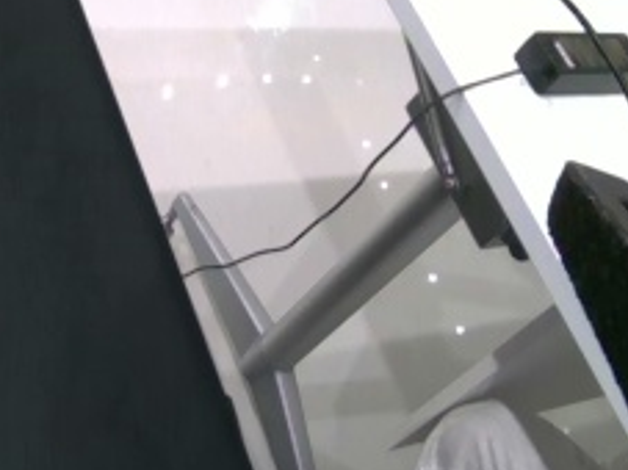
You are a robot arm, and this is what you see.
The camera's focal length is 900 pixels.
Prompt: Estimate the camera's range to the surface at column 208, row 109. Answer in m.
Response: I'd estimate 1.622 metres.

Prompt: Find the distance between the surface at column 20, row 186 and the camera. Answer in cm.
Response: About 52.4 centimetres.

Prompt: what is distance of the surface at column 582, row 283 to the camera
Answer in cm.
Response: 12.9 centimetres.

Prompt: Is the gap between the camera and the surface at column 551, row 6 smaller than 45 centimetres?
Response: No.

